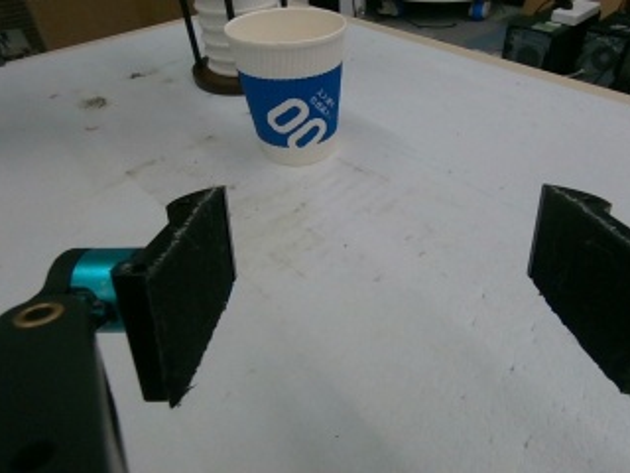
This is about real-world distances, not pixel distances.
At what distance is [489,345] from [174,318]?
16.3 centimetres

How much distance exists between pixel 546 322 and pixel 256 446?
0.15m

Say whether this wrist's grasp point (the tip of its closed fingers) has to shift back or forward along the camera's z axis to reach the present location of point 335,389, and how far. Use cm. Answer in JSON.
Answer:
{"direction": "forward", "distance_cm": 7.6}

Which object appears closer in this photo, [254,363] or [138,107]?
[254,363]

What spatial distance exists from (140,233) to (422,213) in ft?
0.58

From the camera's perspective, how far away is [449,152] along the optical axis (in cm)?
32.0

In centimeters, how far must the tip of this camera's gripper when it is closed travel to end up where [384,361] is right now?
9.9

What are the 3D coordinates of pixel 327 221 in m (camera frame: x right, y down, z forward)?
(0.009, -0.009, 0.271)

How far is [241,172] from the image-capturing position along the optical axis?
12.58 inches

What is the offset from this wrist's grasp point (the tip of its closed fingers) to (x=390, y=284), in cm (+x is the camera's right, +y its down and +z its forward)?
(2.3, 2.0, 11.7)

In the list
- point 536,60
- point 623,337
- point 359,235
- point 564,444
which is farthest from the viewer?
point 536,60

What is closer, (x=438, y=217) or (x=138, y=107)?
(x=438, y=217)

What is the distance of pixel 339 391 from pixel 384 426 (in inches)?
0.97

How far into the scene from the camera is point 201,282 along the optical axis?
93 millimetres

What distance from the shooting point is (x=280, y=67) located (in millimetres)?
265

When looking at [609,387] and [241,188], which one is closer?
[609,387]

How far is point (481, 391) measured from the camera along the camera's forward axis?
180 millimetres

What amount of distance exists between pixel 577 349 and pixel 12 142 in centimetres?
43.8

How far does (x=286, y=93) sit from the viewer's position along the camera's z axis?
0.28 m

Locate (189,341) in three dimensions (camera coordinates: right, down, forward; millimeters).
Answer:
(-24, 21, 86)

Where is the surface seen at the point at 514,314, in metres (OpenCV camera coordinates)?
(0.100, 0.039, 0.207)

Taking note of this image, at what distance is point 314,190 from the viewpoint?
0.973 ft

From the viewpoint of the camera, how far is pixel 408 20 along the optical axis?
2706mm

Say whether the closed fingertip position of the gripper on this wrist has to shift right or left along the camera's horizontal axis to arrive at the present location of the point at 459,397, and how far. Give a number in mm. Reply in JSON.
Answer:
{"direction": "right", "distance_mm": 45}

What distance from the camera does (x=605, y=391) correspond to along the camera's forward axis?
0.17 metres

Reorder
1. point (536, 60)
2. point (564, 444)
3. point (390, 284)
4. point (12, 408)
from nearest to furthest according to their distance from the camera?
point (12, 408) < point (564, 444) < point (390, 284) < point (536, 60)

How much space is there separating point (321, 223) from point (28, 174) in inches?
9.18
